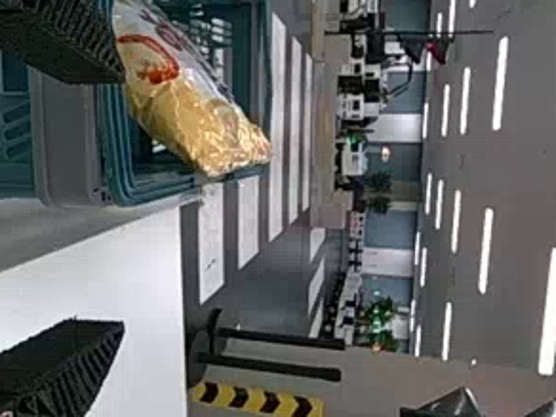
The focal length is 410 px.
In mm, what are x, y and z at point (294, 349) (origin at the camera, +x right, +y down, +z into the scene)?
(120, 1041, 3061)

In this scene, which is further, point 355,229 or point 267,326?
point 355,229

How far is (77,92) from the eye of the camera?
0.198 meters

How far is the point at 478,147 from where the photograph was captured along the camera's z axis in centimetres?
686.0

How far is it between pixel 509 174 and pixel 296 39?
3.172 m

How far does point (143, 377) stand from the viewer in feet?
1.788

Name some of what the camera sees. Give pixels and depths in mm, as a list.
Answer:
- crate [189, 189]: 293 mm
- yellow bag [193, 117]: 302 mm

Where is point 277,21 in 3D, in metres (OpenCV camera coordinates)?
(-0.008, -1.852, 4.050)

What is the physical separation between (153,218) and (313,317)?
7.450m

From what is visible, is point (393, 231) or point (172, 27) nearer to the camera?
point (172, 27)

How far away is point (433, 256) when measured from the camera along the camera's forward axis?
10.666 meters

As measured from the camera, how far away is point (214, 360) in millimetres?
2458

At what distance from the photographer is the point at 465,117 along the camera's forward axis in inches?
307.48

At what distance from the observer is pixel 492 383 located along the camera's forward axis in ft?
8.613

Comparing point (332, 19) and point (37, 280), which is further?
point (332, 19)

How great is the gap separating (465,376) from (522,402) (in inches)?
14.04

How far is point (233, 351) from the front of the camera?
120.55 inches

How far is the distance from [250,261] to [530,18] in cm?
431.9
